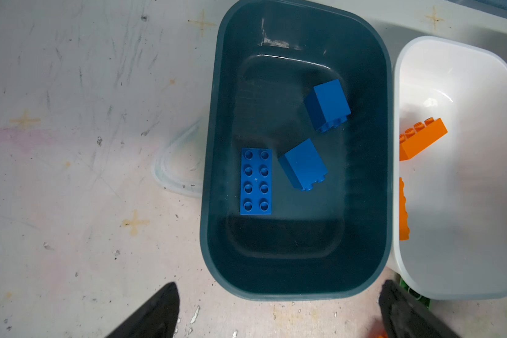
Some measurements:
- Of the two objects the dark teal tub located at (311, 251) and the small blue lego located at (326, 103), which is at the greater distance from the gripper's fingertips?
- the small blue lego
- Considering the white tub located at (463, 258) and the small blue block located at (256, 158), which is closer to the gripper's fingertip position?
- the small blue block
